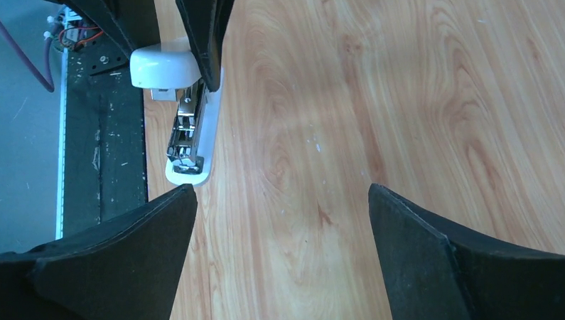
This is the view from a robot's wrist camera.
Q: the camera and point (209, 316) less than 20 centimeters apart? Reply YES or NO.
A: NO.
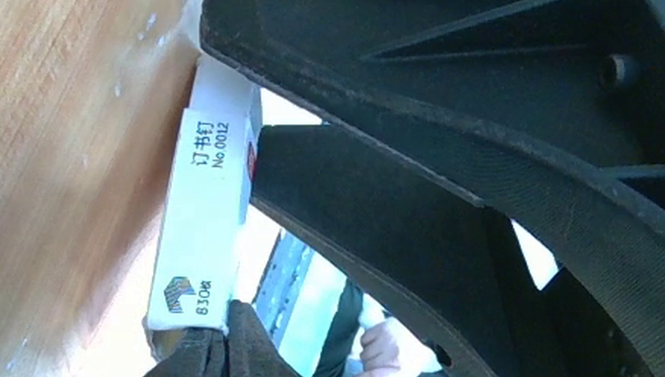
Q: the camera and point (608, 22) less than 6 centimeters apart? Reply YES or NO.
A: NO.
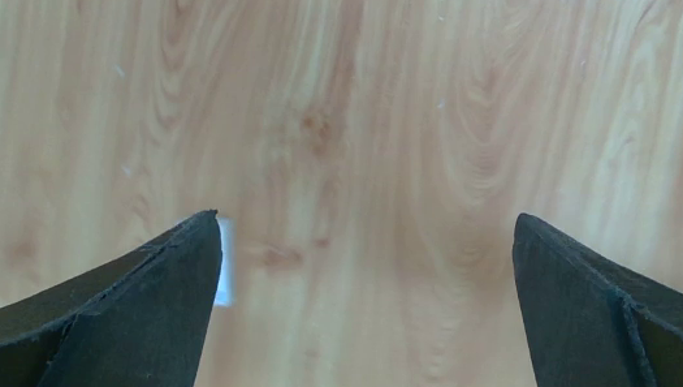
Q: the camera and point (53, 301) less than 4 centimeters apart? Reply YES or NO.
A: NO.
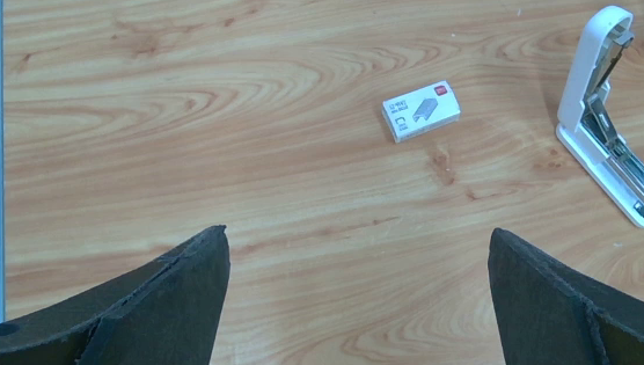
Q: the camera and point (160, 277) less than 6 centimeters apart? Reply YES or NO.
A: NO.
